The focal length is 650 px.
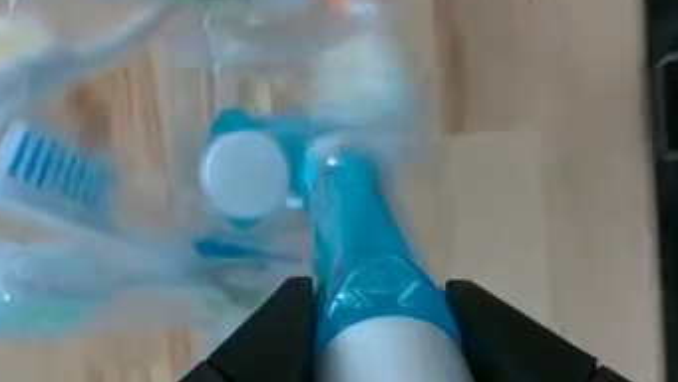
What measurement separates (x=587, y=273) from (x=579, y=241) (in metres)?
0.01

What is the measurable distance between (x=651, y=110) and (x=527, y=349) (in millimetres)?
250

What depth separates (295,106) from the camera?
0.926 ft

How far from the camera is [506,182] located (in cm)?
29.5

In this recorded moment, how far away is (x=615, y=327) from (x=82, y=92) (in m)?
0.27

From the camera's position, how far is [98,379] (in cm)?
28.2

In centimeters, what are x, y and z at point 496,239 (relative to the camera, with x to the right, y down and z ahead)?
(7.1, 2.2, 29.6)

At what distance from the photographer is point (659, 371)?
1.000 ft

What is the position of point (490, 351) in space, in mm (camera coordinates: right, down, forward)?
(19, 20, 81)

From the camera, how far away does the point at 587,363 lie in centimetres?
7.5

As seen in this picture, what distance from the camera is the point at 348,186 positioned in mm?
136

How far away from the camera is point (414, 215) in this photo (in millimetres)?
292

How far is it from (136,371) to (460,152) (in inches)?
6.92

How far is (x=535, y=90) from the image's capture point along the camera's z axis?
295 mm

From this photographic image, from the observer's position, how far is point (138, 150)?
0.921 feet

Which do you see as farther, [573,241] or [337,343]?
[573,241]

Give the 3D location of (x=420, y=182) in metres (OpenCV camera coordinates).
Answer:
(0.036, -0.004, 0.292)

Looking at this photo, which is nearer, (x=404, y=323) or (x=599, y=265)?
(x=404, y=323)

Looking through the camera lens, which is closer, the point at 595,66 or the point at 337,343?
the point at 337,343

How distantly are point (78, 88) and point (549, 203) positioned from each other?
0.710ft

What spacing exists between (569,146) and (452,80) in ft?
0.20
